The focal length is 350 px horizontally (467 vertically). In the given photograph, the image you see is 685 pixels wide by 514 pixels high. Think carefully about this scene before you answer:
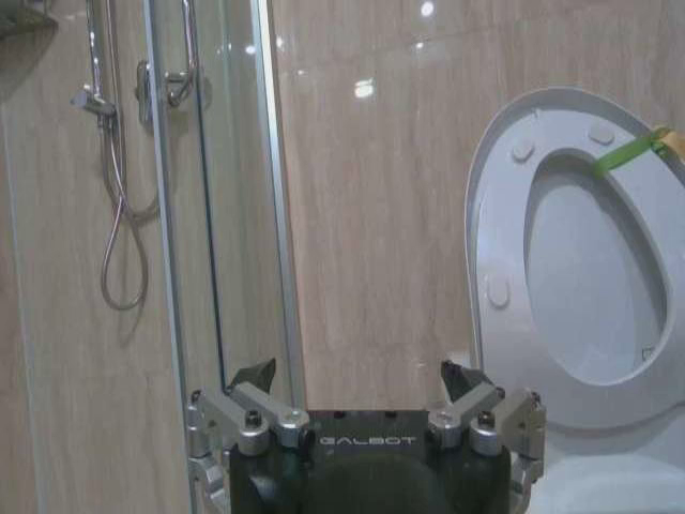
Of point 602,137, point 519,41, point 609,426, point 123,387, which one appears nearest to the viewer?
point 609,426

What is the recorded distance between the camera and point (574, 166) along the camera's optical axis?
0.627m

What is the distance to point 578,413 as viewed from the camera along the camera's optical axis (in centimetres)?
50.5

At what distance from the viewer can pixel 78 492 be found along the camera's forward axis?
3.432 feet

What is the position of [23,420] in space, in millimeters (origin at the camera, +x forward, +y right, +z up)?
(1083, -990, -366)

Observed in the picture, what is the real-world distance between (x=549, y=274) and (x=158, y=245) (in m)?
0.991

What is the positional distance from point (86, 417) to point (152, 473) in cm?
25.2

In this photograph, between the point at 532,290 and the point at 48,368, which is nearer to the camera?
the point at 532,290

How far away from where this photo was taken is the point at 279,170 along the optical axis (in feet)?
3.135

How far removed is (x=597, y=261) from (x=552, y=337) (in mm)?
130

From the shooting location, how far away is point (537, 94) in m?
0.673

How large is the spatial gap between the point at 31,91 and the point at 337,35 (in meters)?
0.991

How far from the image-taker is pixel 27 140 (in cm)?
111.4

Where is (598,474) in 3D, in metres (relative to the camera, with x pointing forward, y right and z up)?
(0.498, 0.370, -0.230)

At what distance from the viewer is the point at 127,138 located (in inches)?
40.91

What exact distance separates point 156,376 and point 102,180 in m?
0.477

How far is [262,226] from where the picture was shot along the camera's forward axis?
2.926 ft

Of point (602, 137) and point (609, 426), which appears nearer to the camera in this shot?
point (609, 426)

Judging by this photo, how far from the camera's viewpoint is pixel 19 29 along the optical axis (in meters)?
1.075

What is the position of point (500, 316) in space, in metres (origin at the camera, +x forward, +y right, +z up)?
(0.544, 0.246, -0.063)

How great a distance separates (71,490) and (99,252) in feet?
1.800

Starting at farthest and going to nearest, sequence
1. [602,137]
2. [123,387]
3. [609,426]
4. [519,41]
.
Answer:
[123,387] > [519,41] > [602,137] > [609,426]

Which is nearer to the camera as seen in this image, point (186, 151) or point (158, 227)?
point (186, 151)
